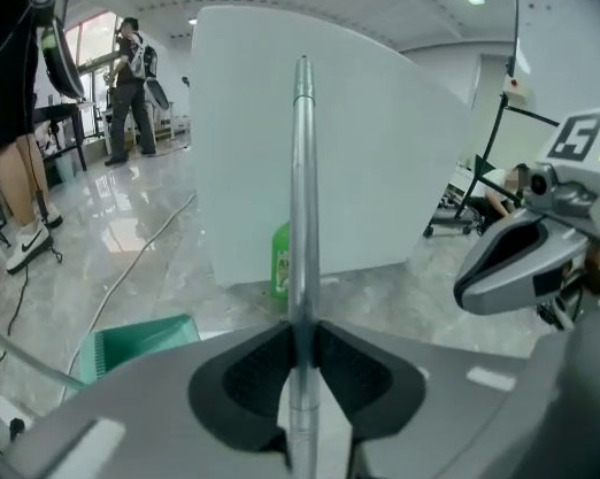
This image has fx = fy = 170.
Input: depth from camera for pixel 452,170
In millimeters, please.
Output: 422mm, roughly.
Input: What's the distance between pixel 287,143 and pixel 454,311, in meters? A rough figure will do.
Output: That's roughly 0.69m.
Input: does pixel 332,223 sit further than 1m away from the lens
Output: No.
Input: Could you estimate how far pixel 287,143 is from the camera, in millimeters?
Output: Looks like 272mm.
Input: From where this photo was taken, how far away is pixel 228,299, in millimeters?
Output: Somewhere near 400mm.
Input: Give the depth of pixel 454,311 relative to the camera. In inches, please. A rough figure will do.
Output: Estimated at 17in.
